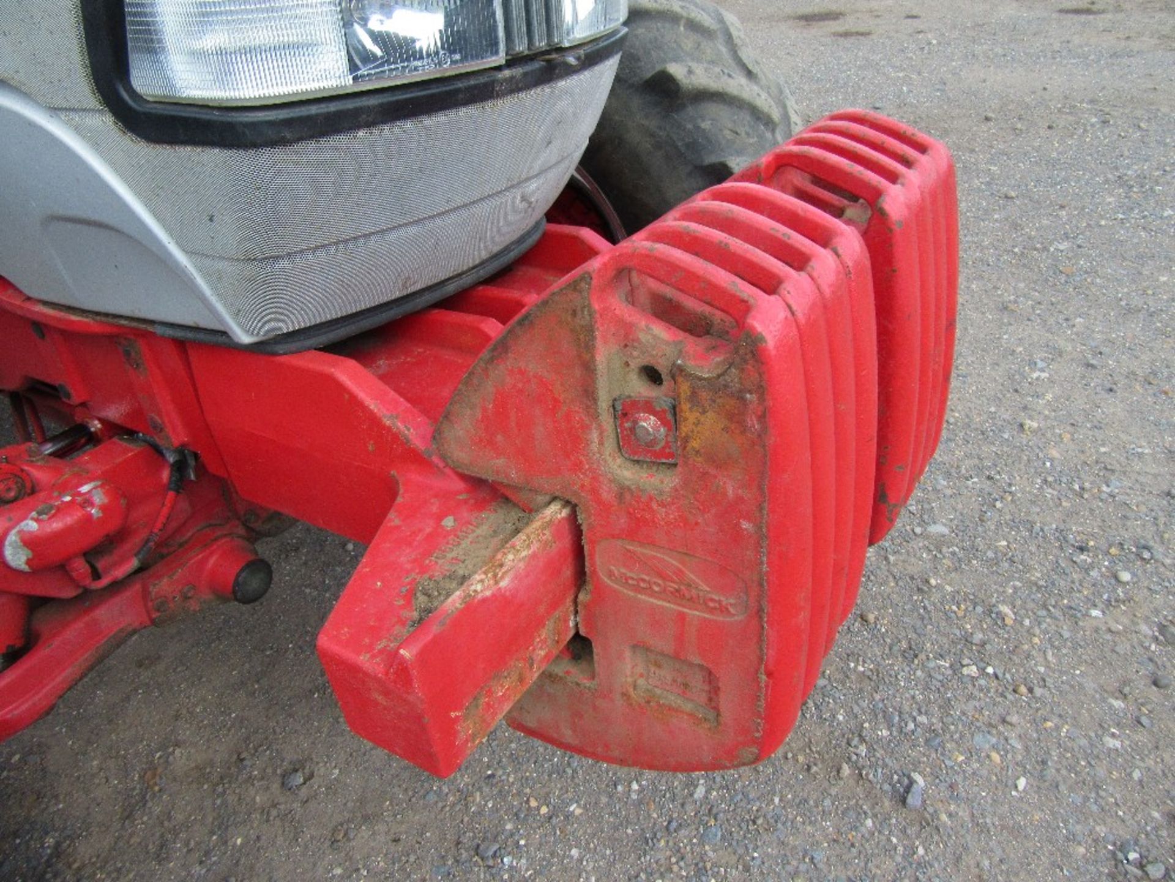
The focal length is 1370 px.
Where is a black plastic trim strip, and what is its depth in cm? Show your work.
Position in the image: (367, 315)
Edge pixels: (159, 333), (536, 241)
Apparent size = sqrt((536 - 159)^2 + (333 - 241)^2) = 388 px
True size ≈ 39.5 cm
Depth = focal length * true size / apparent size = 1370 * 39.5 / 388 = 139.5 cm
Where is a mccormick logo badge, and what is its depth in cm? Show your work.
Position in the image: (672, 579)
Edge pixels: (596, 554), (746, 601)
Apparent size = sqrt((746 - 596)^2 + (601 - 554)^2) = 157 px
True size ≈ 13.8 cm
Depth = focal length * true size / apparent size = 1370 * 13.8 / 157 = 120.4 cm
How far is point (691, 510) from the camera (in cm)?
114.7
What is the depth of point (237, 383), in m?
1.387
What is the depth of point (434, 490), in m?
1.292
